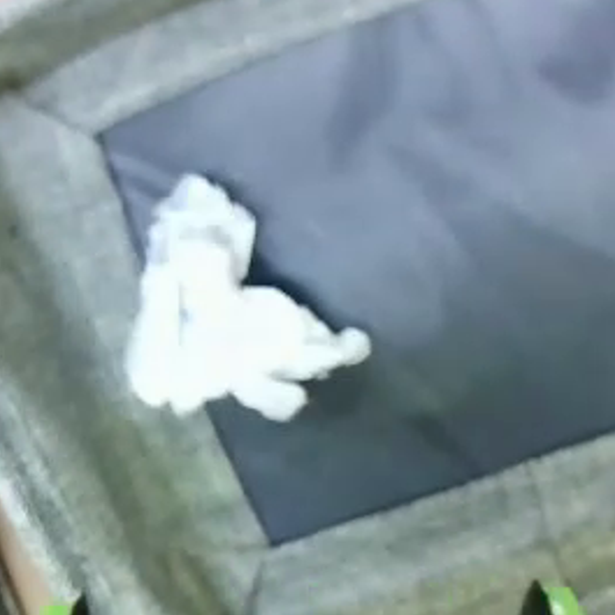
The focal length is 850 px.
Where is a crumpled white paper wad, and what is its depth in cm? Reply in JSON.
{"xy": [221, 309], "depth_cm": 27.3}
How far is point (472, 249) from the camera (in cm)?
27.2
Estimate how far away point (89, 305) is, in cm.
28.2
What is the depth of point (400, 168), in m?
0.266
